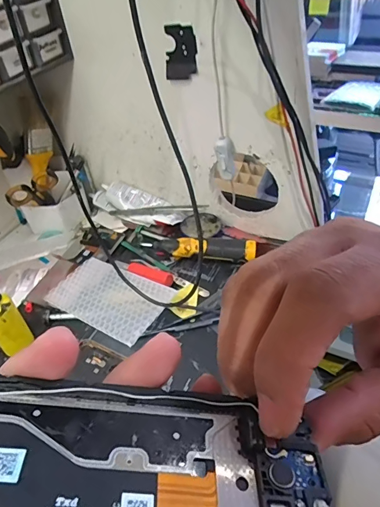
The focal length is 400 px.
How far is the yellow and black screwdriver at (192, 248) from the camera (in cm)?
54.7
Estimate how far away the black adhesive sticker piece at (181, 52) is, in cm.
45.6
